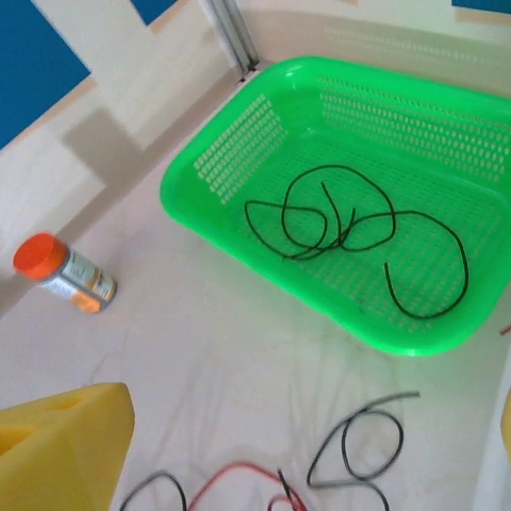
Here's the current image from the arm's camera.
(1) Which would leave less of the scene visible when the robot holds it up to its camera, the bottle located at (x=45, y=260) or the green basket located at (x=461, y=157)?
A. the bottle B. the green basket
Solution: B
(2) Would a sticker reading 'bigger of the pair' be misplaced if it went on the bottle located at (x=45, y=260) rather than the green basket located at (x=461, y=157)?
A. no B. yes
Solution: B
